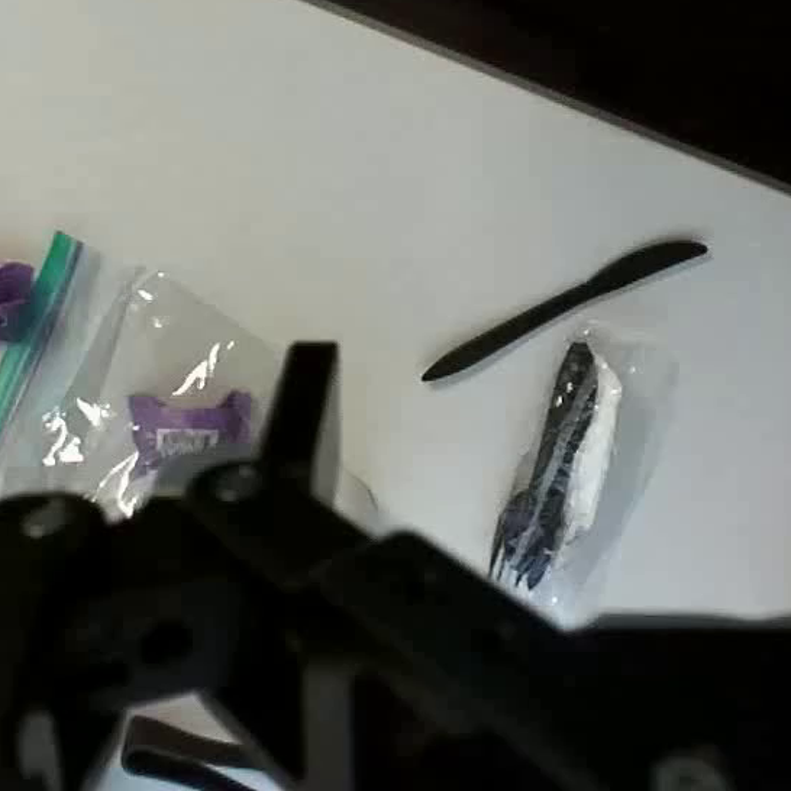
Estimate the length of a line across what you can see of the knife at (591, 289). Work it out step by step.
Actual size ≈ 15.4 cm
Edge pixels: (427, 368), (694, 240)
Size in pixels = sqrt((694 - 427)^2 + (368 - 240)^2) = 296 px
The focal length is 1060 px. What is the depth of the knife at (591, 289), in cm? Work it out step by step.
Distance from the camera = focal length * actual size / size in pixels = 1060 * 15.4 / 296 = 55.1 cm
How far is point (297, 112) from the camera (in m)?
0.506
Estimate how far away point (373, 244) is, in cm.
53.6
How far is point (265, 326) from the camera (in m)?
0.550
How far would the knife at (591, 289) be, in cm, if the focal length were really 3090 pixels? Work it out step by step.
Distance from the camera = focal length * actual size / size in pixels = 3090 * 15.4 / 296 = 160.8 cm
